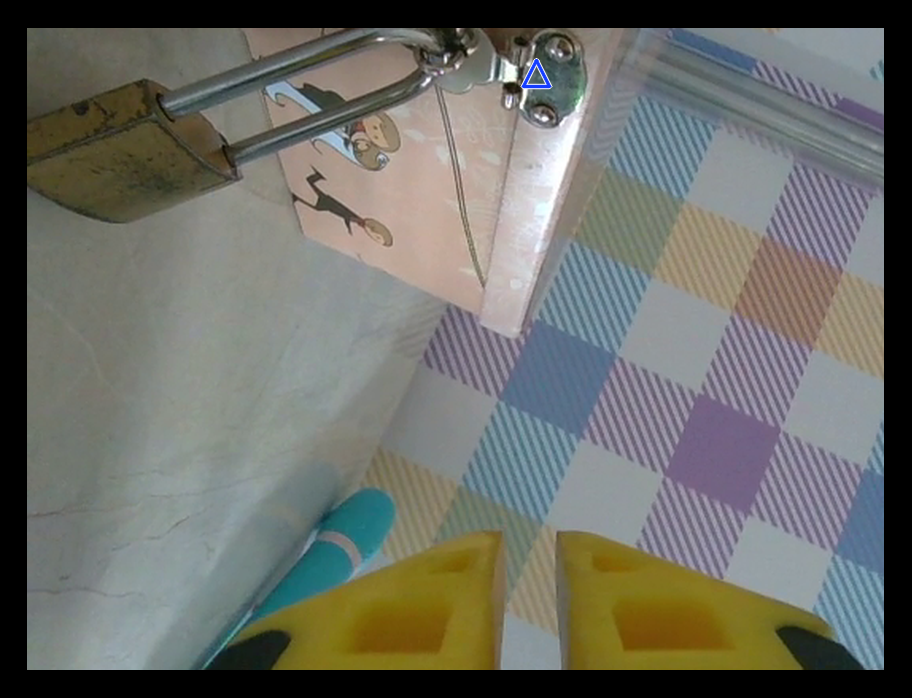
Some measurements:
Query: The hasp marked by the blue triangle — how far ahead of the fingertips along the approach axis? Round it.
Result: Approx. 2 inches.
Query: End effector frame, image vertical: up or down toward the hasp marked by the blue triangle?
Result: It's up.
